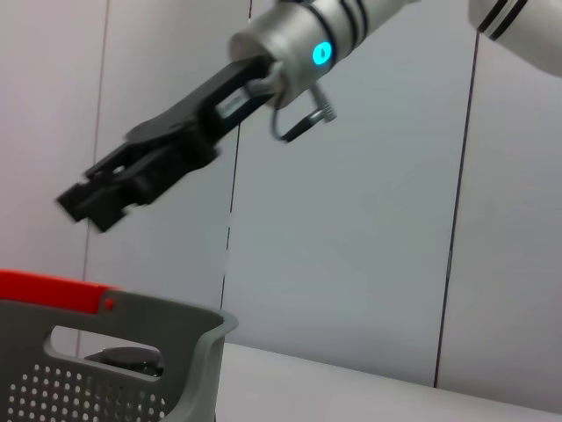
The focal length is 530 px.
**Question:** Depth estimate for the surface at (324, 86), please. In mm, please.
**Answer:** 912 mm.

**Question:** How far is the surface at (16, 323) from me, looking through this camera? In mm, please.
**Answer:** 444 mm.

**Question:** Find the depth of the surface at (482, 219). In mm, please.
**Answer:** 827 mm.

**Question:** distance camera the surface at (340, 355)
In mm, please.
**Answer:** 894 mm.

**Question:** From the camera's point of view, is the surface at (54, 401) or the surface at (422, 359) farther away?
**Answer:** The surface at (422, 359).

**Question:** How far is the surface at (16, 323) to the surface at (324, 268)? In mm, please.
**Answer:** 549 mm.

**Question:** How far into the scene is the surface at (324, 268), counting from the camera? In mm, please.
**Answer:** 906 mm.

